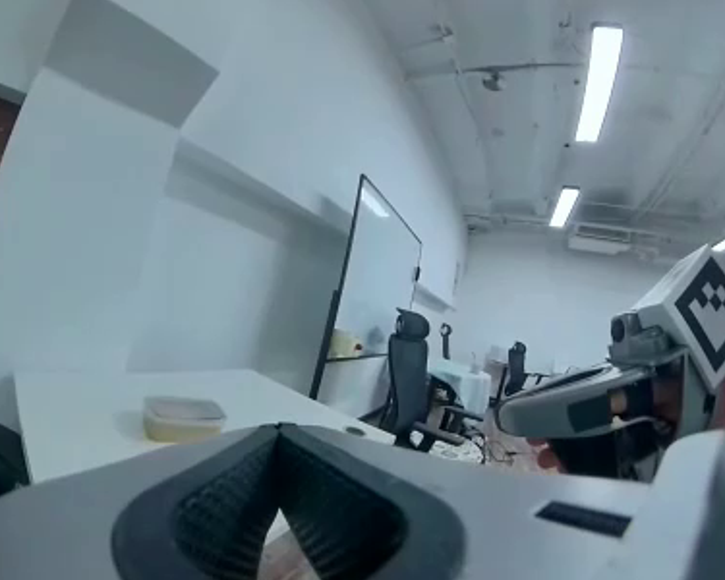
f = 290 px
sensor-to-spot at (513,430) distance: 19.8 centimeters
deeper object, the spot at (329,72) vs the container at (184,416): the spot at (329,72)
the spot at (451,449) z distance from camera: 144.7 centimeters
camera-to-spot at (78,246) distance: 45.0 centimeters
